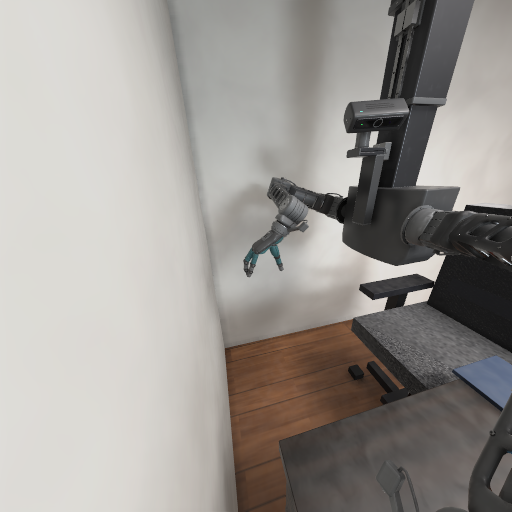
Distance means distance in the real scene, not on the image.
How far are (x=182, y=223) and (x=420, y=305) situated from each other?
1.329 m

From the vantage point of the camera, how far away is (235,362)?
1.431 metres

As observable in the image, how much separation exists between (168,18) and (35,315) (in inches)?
46.54

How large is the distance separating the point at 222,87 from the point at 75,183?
1122 mm

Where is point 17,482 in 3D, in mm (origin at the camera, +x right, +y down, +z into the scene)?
(-80, 76, 60)

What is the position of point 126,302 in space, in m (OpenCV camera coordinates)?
(-0.100, 0.036, 0.141)

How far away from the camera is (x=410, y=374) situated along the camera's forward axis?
0.703 m

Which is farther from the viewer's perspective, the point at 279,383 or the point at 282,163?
the point at 279,383

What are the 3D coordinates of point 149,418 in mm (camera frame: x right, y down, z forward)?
(-89, 136, 151)

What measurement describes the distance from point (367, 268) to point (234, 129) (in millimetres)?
1473

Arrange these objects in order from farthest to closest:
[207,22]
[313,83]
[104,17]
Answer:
[313,83] > [207,22] > [104,17]

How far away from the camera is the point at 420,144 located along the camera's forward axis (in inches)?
23.56

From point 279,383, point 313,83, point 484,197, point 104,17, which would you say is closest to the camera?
point 104,17

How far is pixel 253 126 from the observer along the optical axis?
98.9 centimetres

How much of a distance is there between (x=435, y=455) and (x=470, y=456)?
71mm

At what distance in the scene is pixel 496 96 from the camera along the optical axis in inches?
48.95

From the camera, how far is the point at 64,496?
0.075 meters

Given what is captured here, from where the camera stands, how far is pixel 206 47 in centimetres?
83.0

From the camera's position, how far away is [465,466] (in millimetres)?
376

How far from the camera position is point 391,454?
0.398m

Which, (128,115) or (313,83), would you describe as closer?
(128,115)

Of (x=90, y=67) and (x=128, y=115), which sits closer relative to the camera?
(x=90, y=67)

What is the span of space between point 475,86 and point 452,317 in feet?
4.940
